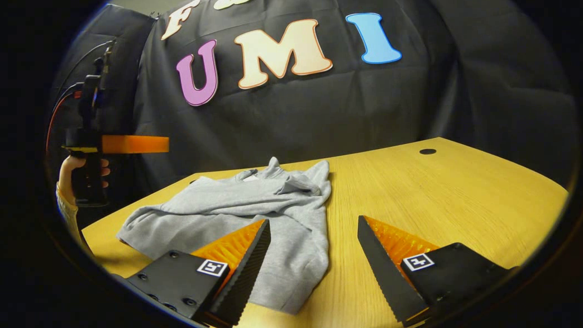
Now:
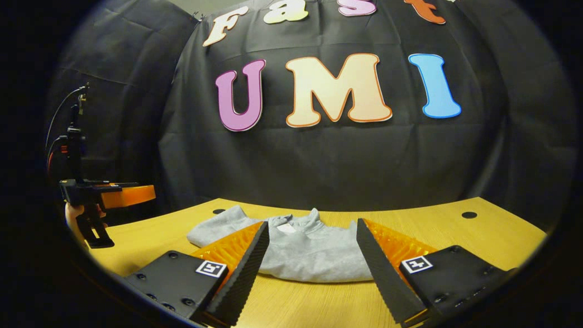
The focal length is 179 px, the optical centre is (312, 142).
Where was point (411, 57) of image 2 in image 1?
[348, 17]
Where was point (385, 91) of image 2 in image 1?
[324, 47]
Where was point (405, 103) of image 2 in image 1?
[345, 55]
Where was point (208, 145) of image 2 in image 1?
[177, 124]
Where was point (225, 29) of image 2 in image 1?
[180, 21]
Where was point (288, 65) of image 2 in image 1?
[236, 39]
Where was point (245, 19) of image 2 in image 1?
[198, 10]
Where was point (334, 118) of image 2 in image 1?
[279, 75]
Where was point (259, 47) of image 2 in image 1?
[211, 31]
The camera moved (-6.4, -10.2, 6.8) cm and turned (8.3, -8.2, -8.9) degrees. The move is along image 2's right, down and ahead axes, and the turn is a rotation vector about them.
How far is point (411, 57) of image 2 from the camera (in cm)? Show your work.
Same point in image 1: (348, 17)
Lens distortion: too large to triangulate
Depth by eye ≈ 51.4 cm
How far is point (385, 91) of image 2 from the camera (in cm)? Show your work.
Same point in image 1: (324, 47)
Lens distortion: too large to triangulate
Depth by eye ≈ 54.3 cm
